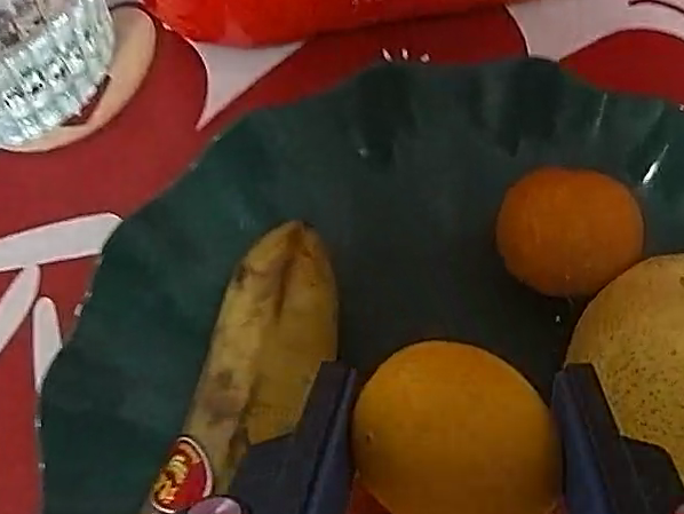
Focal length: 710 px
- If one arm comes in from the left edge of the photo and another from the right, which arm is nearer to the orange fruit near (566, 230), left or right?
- right
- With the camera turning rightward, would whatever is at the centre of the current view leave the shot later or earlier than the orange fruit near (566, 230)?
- earlier
